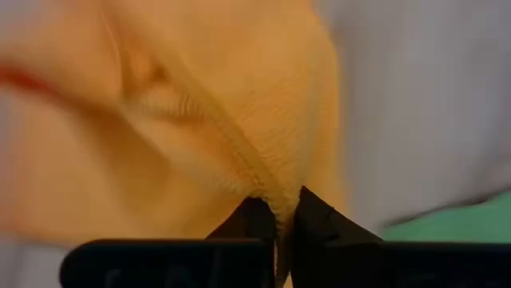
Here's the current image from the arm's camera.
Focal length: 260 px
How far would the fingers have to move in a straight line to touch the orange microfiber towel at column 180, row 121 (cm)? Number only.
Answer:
6.3
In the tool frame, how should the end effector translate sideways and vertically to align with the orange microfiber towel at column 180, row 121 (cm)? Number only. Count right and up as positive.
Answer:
[-5.0, 2.3]
